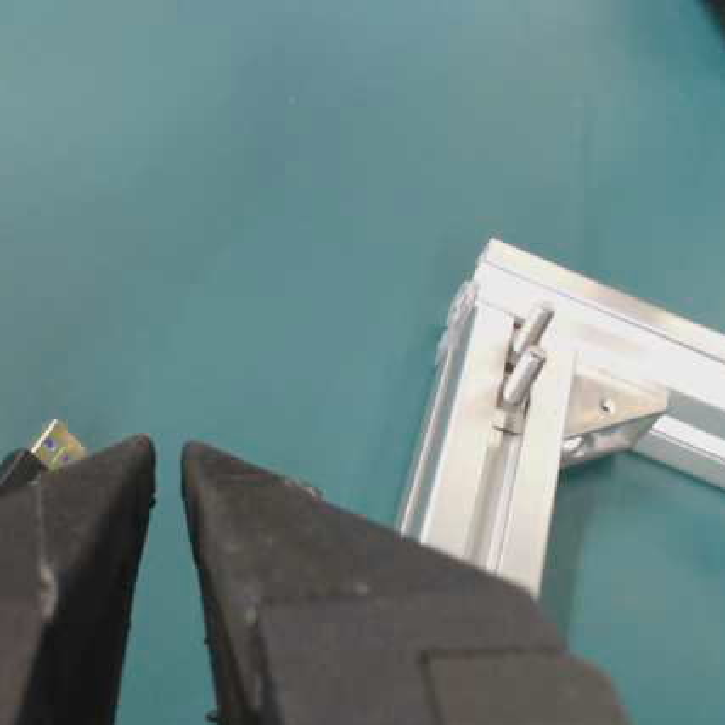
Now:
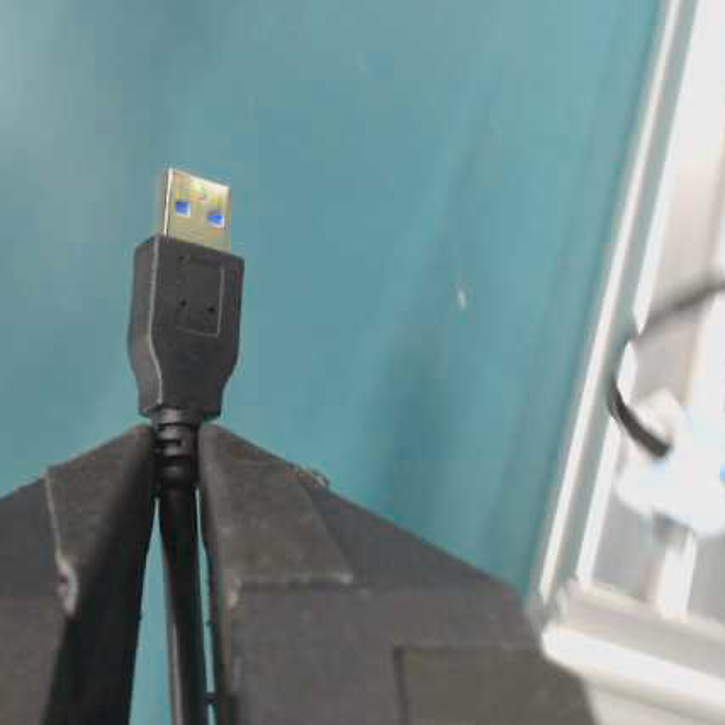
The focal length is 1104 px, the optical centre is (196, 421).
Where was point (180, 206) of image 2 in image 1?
moved
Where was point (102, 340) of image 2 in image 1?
out of view
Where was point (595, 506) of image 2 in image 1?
out of view
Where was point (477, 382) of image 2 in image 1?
out of view
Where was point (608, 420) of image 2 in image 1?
out of view
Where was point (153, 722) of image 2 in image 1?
out of view
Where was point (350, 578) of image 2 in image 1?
on the gripper
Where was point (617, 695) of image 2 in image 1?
out of view
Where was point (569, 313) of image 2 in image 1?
out of view
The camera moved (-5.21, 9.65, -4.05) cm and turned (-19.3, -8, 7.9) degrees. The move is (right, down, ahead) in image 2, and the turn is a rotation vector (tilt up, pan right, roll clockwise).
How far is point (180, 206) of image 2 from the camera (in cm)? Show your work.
In image 1: it moved, so can't triangulate
Depth ~ 16.8 cm
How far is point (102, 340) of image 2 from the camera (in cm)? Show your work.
In image 1: out of view, so can't triangulate
Depth ~ 23.9 cm
